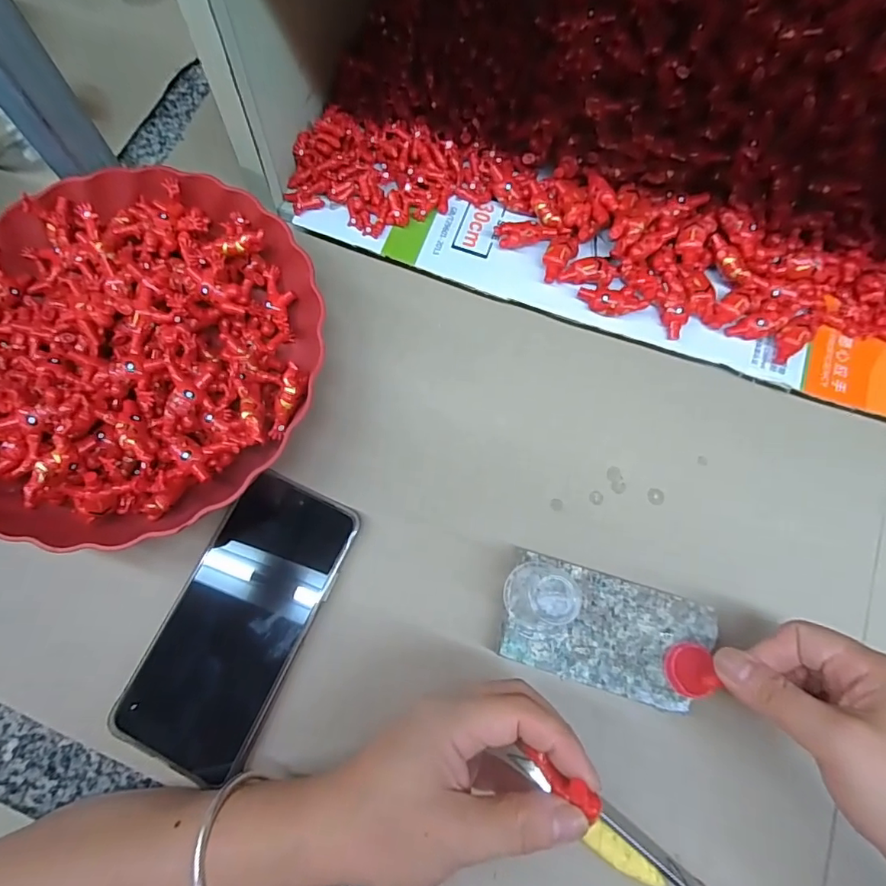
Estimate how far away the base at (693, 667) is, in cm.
27.3
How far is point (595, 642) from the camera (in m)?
0.28
